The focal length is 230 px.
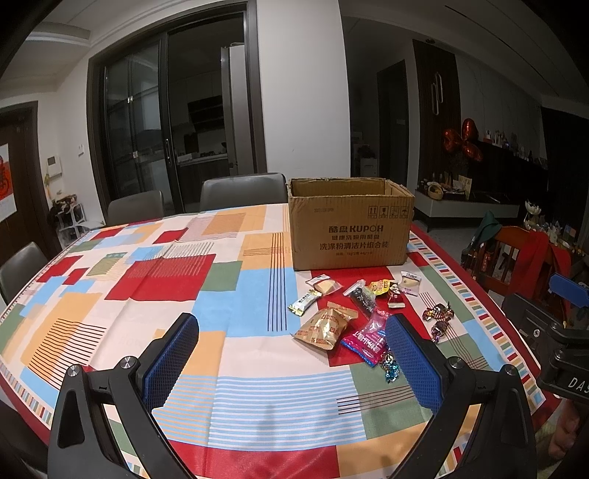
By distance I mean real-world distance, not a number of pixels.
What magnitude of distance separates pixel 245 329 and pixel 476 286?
1.453ft

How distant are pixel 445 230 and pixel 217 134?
3.71 meters

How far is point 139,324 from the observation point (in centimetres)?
31.9

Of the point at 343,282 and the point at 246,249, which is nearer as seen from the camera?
the point at 343,282

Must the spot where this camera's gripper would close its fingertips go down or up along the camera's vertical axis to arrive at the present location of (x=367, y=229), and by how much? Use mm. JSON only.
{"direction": "up", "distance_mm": 73}

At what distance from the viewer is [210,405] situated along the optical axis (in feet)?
0.68

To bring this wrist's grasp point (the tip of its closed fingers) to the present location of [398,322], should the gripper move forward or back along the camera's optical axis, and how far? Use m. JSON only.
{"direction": "back", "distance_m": 0.035}

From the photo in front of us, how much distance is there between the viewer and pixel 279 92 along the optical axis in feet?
4.06

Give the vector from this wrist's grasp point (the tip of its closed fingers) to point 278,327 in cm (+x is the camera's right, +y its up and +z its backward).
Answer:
(-2.0, -7.9, -18.9)

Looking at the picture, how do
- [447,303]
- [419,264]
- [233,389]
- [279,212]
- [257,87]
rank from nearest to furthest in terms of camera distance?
[233,389] → [447,303] → [419,264] → [279,212] → [257,87]

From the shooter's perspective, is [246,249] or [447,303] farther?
[246,249]

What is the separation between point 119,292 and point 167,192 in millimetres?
1498

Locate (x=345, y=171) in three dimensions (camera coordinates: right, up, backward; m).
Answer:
(0.388, 0.569, -1.532)

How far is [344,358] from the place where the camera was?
10.40 inches

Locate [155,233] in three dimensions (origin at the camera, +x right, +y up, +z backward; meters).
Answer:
(-0.480, 0.060, -0.693)

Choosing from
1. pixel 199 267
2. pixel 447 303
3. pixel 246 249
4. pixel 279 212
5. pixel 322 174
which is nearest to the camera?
pixel 447 303

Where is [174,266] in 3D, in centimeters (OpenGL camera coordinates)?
(-28.1, -3.7, -49.1)

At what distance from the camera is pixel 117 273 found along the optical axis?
468 millimetres

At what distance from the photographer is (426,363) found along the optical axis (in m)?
0.07

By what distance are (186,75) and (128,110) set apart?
2.19m

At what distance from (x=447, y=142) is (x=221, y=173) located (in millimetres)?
3208

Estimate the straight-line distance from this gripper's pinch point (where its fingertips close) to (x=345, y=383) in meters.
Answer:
0.17

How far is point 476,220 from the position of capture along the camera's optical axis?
2.23 m

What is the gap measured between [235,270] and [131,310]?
23.6 cm

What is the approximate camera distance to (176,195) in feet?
5.36

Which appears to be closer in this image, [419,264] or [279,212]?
[419,264]

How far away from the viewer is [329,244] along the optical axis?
41.2cm
